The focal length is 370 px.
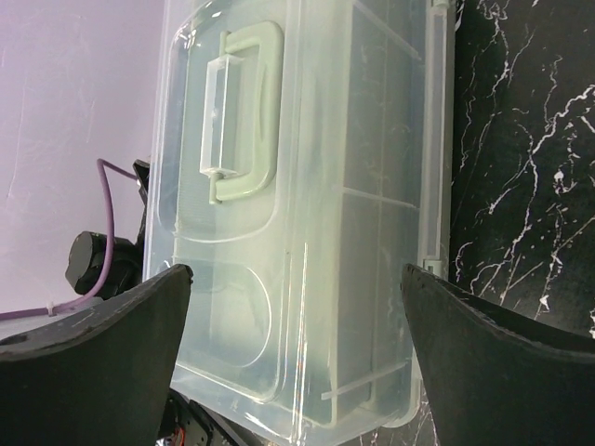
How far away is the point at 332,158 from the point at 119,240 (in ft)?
1.07

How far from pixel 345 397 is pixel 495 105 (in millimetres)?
291

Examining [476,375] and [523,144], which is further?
[523,144]

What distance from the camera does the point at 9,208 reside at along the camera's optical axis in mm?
616

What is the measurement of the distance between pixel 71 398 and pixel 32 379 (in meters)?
0.01

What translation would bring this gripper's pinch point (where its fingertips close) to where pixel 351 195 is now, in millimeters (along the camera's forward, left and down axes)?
(53, -30, -37)

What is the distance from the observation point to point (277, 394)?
0.677 ft

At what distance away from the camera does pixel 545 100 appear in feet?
1.02

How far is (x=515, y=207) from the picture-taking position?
0.32 meters

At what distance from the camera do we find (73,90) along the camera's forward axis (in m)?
0.63

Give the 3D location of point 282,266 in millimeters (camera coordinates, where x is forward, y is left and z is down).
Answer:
(218, 11, 23)

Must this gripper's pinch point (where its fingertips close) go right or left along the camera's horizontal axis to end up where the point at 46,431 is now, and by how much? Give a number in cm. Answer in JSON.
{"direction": "left", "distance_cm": 4.6}

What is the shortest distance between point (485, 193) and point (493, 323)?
284 millimetres

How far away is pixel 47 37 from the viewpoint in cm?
58.1

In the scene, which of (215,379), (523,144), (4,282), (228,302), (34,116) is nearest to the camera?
(215,379)

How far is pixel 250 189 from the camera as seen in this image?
234 millimetres

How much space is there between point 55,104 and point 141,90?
0.15 meters

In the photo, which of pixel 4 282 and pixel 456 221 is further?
pixel 4 282

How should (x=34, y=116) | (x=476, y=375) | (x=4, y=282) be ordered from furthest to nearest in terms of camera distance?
1. (x=4, y=282)
2. (x=34, y=116)
3. (x=476, y=375)

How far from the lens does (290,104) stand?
0.21 meters

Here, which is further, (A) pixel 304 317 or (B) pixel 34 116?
(B) pixel 34 116

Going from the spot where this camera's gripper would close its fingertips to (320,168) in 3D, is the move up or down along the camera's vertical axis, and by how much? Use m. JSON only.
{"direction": "up", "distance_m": 0.051}

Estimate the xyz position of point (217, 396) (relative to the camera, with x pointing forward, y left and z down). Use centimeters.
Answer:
(21.8, 5.1, 10.2)

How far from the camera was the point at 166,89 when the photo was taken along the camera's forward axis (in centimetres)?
30.6

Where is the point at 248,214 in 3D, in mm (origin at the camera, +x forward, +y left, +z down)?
(241, 35, -8)

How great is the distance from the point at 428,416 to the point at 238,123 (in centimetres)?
32.3

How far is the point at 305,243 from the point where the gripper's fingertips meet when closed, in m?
0.05
